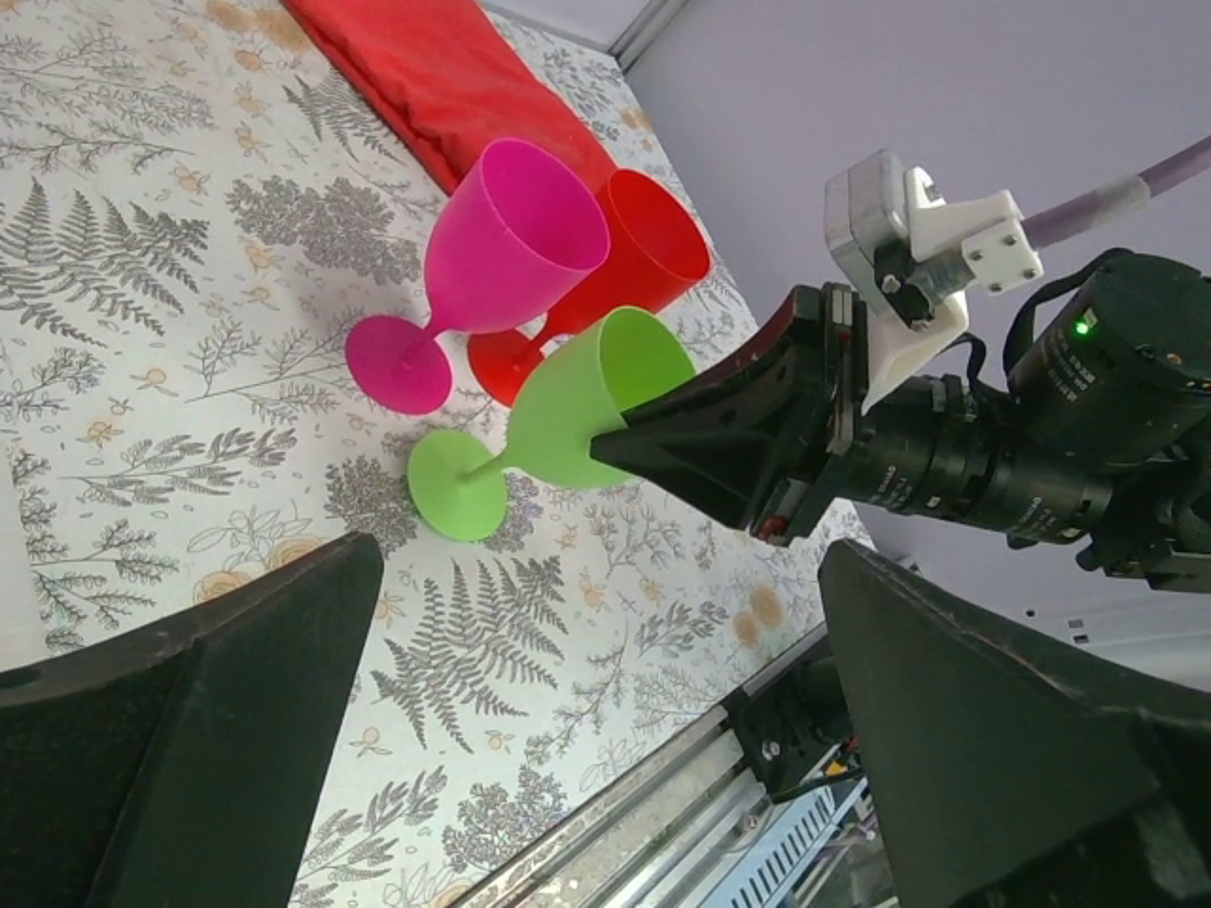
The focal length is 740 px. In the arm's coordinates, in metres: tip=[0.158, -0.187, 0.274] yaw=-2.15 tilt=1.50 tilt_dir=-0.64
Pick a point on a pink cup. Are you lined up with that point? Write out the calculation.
Pink cup: pixel (494, 284)
Going straight down, the gripper lands at: (207, 771)
Error right in the image ≈ 0.039 m
Error up in the image ≈ 0.218 m
Image right, in the arm's axes = (cos(yaw), sin(yaw)) = (cos(-2.15), sin(-2.15)) = (-0.547, -0.837)
Image up, in the arm's axes = (-sin(yaw), cos(yaw)) = (0.837, -0.547)
Move = error right * image right + error up * image up = 0.039 * (-0.547, -0.837) + 0.218 * (0.837, -0.547) = (0.161, -0.152) m
New position = tip + move = (0.158, -0.187) + (0.161, -0.152) = (0.319, -0.339) m
Length of the move = sqrt(0.161^2 + (-0.152)^2) = 0.221 m
Lined up (within 0.02 m)? 0.221 >= 0.02, so no
